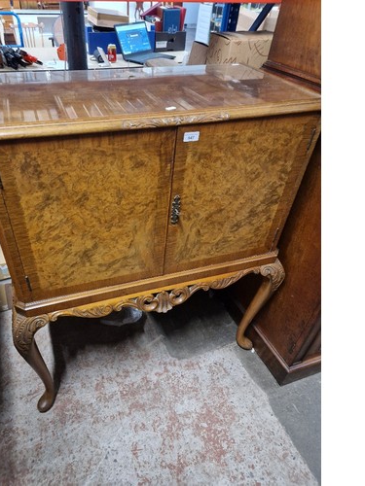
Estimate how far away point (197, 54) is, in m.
1.559
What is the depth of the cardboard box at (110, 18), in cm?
231.6
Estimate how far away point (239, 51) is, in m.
1.311
